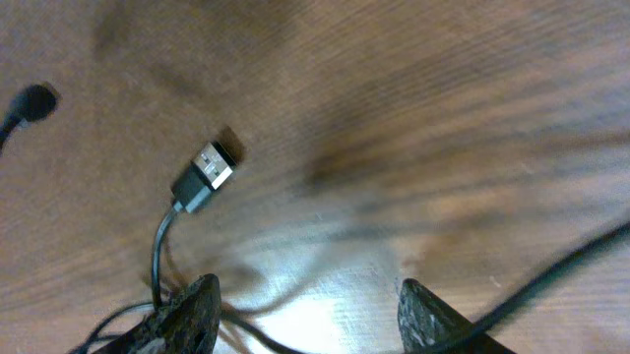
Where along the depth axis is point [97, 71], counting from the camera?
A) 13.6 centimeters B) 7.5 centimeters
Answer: A)
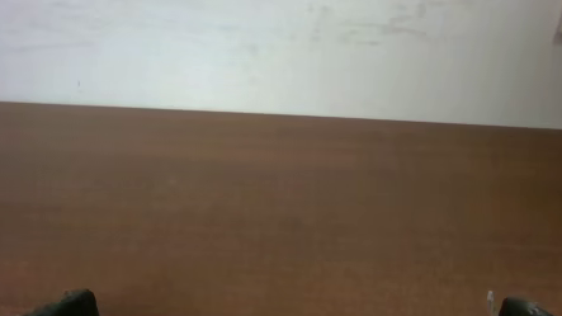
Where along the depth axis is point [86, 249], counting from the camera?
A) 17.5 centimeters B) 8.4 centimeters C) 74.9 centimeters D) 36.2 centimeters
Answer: D)
